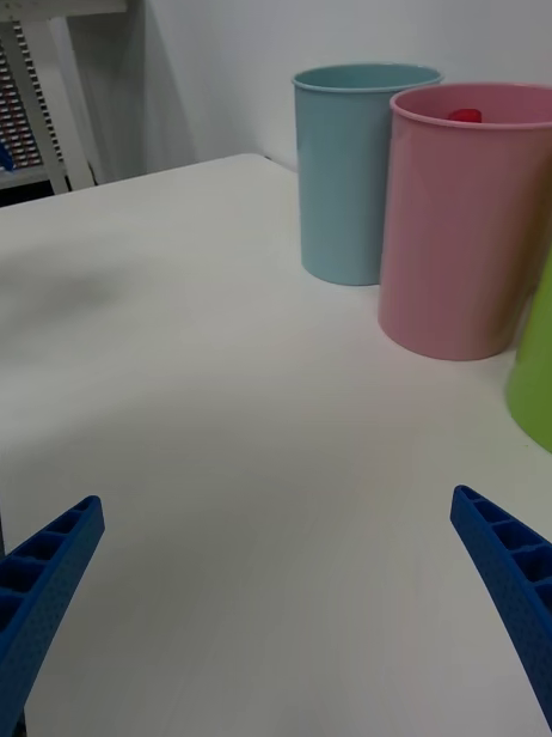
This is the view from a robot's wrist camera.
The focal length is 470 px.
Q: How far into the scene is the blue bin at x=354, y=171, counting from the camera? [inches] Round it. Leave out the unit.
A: 20
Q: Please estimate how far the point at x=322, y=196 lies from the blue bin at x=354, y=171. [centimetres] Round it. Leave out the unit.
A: 5
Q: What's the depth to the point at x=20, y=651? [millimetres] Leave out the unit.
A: 87
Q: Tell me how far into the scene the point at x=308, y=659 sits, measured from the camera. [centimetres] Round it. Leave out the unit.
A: 27
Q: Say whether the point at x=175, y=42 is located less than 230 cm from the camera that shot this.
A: Yes
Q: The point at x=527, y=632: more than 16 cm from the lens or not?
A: No
